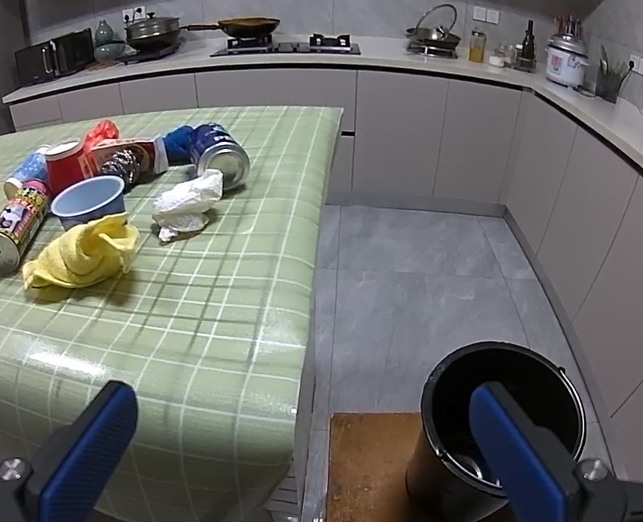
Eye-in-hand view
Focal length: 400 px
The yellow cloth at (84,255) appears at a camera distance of 28.3 centimetres.
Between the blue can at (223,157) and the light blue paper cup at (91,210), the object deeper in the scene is the blue can.
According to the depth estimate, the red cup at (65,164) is 38.8 centimetres from the camera.
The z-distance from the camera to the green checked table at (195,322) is 28.3 centimetres.
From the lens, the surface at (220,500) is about 22.7 centimetres away.
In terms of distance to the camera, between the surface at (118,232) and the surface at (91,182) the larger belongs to the surface at (91,182).
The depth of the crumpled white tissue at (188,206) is 36.3 centimetres.
